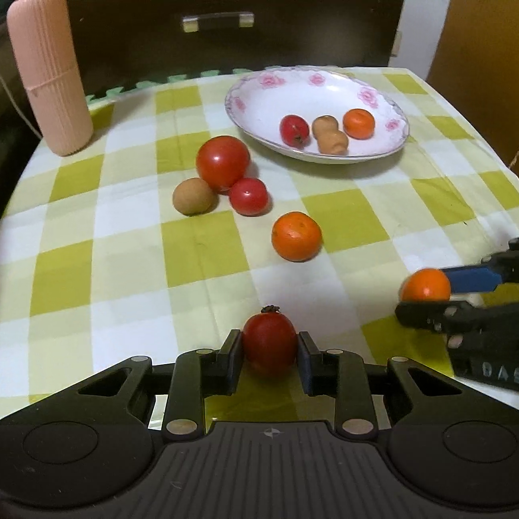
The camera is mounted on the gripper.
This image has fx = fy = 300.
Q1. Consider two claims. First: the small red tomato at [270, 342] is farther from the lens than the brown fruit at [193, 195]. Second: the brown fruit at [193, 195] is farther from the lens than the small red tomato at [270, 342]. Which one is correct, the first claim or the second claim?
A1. the second claim

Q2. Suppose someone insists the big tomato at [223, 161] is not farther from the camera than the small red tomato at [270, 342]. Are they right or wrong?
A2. wrong

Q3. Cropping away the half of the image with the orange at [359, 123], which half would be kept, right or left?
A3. left

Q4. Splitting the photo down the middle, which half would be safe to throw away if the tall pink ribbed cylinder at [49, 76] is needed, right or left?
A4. right

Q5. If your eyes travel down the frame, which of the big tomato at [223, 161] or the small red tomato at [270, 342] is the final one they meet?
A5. the small red tomato

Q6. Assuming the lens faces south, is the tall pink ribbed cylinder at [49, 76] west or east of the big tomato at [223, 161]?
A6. east

